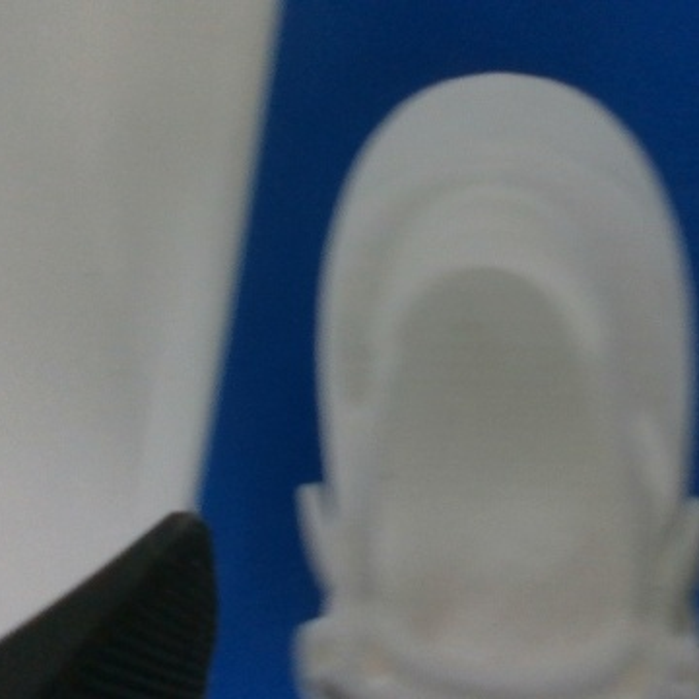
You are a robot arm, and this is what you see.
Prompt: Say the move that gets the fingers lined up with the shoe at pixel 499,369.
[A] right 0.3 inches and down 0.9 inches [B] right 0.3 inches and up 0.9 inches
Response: B

